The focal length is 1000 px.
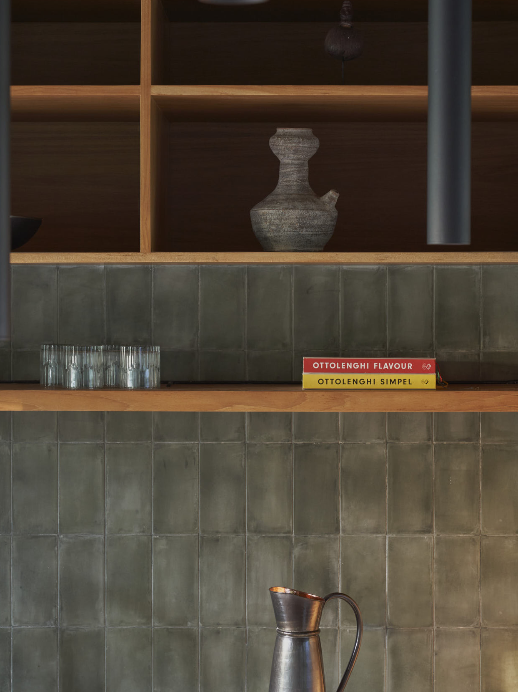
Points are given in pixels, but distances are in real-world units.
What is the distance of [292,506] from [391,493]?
244 millimetres

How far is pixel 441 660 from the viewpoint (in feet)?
8.07

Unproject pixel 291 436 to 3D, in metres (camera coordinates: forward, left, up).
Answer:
(2.46, -0.08, -0.22)

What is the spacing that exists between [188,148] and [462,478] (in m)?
1.04

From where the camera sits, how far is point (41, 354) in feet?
8.01

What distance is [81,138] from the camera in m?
2.42

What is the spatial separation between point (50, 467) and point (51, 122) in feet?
2.76

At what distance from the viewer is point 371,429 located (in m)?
2.46

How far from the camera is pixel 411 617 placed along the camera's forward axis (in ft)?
8.06

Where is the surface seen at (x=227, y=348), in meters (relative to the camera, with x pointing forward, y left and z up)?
(2.46, 0.08, -0.01)

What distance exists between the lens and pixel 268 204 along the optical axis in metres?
2.15

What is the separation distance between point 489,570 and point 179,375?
2.92 ft

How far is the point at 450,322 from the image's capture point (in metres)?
2.46

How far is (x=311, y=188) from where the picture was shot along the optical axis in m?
2.36

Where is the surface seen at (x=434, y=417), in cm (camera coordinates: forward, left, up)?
(246, -43, -17)

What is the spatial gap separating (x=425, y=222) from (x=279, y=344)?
0.46m

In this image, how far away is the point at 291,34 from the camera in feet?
7.92

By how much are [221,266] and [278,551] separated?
0.71 metres
